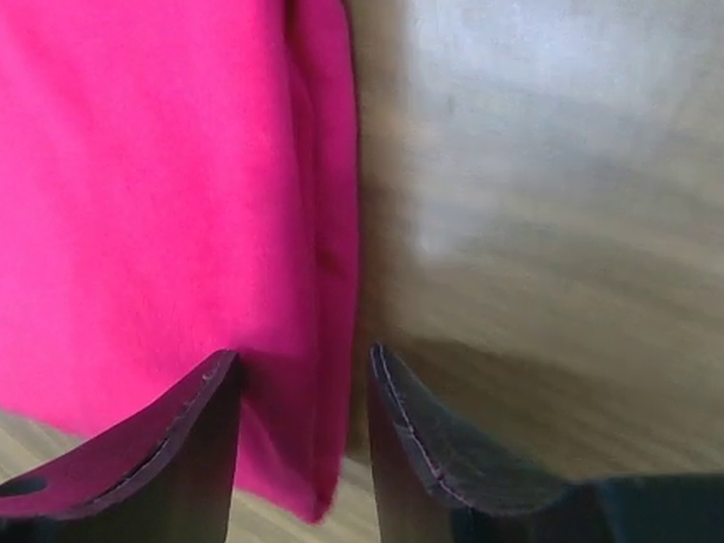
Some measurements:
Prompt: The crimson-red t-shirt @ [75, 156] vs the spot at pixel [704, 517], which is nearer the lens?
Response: the spot at pixel [704, 517]

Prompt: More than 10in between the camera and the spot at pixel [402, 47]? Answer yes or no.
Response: no

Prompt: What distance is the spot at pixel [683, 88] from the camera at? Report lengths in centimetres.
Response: approximately 11.5cm

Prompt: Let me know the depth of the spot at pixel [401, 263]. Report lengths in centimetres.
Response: approximately 15.3cm

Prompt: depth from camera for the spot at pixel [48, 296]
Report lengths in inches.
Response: approximately 8.0in

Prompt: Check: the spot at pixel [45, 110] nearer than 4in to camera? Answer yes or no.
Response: no

